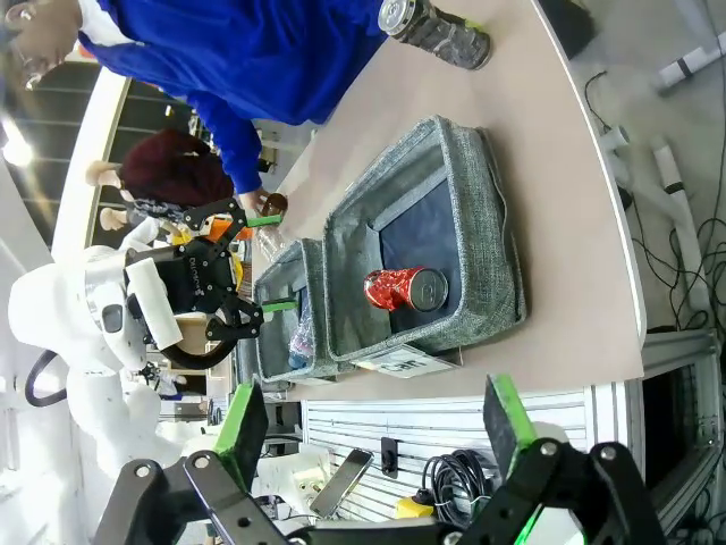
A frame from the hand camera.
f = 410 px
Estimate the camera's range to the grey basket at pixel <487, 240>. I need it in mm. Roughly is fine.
357mm
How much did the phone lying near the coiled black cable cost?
I can't tell the phone's price from a photo.
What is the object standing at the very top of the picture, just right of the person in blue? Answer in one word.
Can
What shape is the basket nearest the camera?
It is roughly rectangular, with an open top and raised sides.
